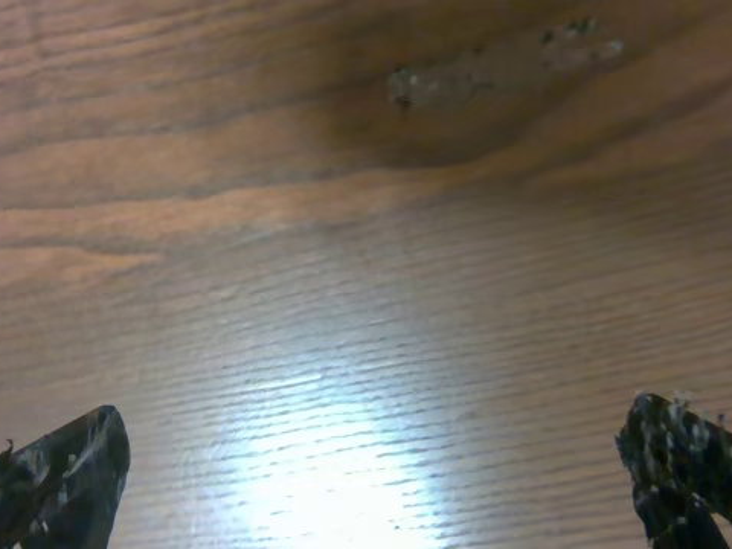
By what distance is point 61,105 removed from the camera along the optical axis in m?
0.186

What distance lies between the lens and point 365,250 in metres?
0.185

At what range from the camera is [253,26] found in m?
0.178

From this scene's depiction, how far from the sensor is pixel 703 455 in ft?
0.242

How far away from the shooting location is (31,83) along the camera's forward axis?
18.6 cm

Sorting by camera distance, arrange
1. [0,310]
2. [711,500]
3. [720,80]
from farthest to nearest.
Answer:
[0,310], [720,80], [711,500]

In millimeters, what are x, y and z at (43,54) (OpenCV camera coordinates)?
(-122, -83, 184)

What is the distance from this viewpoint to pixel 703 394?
0.183m

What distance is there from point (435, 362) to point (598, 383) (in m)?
0.061

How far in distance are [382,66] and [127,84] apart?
0.313 ft

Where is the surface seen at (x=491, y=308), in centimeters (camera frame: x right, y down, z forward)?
(4.7, 1.3, 18.4)

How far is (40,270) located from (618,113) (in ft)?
0.741

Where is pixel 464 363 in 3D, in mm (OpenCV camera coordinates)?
(37, 34, 187)

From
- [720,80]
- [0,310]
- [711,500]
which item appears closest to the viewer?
[711,500]

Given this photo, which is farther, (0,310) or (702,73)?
(0,310)

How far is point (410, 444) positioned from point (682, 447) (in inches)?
4.91

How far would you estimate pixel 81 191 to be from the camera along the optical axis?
0.189 meters

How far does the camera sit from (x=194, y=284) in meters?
0.190

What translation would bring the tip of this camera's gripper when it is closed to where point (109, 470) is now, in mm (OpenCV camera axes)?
(-46, 1, -6)

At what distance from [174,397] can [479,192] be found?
5.60 inches

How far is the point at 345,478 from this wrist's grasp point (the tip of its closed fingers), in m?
0.111

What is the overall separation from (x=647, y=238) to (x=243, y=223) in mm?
148

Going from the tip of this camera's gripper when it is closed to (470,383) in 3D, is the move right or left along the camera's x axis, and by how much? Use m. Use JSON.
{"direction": "right", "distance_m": 0.040}

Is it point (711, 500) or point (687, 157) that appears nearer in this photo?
point (711, 500)

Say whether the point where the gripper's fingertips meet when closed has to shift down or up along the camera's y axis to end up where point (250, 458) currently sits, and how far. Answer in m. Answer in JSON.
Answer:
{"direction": "down", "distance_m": 0.039}

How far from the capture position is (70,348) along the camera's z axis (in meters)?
0.197

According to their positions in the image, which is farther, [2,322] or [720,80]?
[2,322]
